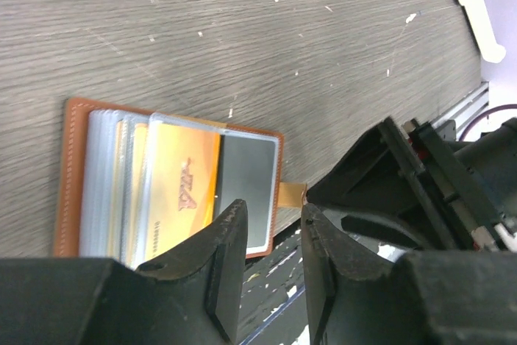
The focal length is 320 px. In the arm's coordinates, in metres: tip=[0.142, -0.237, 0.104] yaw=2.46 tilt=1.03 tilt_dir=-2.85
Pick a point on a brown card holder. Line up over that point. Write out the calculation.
Brown card holder: pixel (79, 106)
Going straight down, the gripper lands at: (197, 192)
Offset right in the image ≈ -0.060 m
Offset up in the image ≈ 0.050 m
Image right, in the arm's axes = (cos(yaw), sin(yaw)) = (cos(2.46), sin(2.46)) = (-0.777, 0.630)
Image up, in the arm's axes = (-sin(yaw), cos(yaw)) = (-0.630, -0.777)
Move = offset right × image right + offset up × image up = -0.060 × (-0.777, 0.630) + 0.050 × (-0.630, -0.777) = (0.015, -0.077) m
Goal = tip + move = (0.142, -0.237) + (0.015, -0.077) = (0.157, -0.314) m
Distance to move = √(0.015² + (-0.077)²) = 0.078 m
Lined up to begin with (within 0.02 m)? 0.078 ≥ 0.02, so no
